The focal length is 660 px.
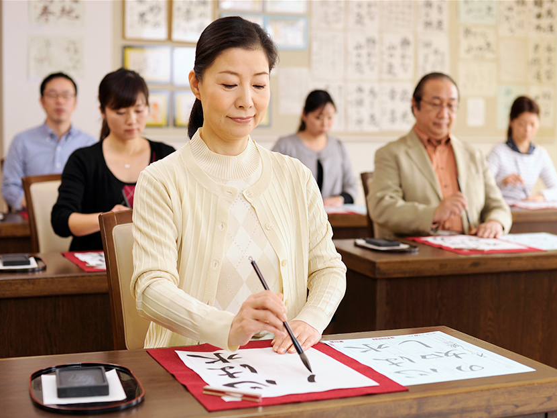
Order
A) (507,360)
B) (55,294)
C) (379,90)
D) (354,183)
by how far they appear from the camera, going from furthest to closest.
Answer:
(379,90)
(354,183)
(55,294)
(507,360)

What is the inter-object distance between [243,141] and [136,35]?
12.7ft

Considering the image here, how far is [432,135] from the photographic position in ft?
9.72

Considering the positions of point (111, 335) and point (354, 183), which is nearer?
point (111, 335)

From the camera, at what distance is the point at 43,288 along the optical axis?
2044mm

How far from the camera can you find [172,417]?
0.88m

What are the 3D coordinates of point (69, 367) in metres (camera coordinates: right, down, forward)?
(-0.32, 0.25, 1.03)

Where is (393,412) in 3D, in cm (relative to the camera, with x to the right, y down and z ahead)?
(16, 29, 94)

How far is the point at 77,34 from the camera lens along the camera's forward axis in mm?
4816

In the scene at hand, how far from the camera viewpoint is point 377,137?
560cm

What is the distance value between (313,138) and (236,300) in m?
3.33

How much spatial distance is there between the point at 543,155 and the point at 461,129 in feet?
3.11

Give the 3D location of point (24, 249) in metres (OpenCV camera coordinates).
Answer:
(-1.20, 0.19, 3.16)

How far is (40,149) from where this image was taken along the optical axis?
435 cm

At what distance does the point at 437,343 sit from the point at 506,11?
5355 millimetres

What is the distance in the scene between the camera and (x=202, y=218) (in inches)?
54.2

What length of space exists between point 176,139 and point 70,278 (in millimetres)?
3188

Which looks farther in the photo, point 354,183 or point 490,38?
point 490,38

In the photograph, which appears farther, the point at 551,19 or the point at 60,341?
the point at 551,19

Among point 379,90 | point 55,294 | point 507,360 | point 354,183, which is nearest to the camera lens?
point 507,360

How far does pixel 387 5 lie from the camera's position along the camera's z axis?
552 cm

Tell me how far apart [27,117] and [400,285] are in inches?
137

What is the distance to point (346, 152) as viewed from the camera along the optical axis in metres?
4.74
